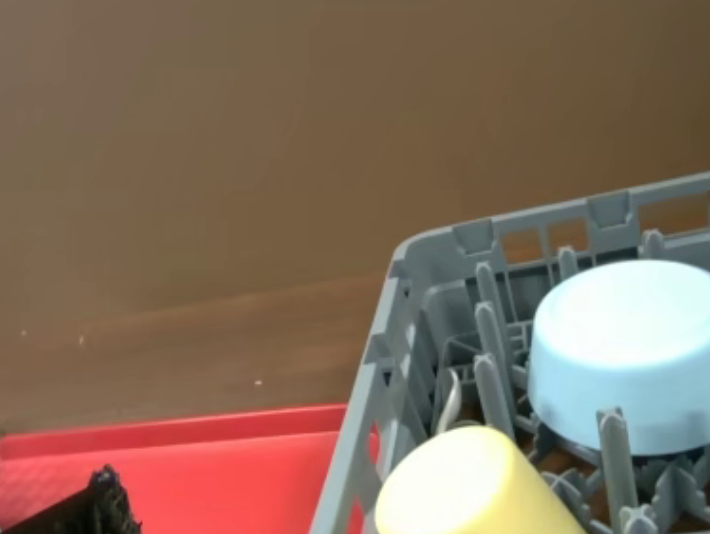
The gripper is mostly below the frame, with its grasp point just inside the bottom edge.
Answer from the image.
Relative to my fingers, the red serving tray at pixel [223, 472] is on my left.
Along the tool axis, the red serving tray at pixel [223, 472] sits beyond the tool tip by twenty-six centimetres.
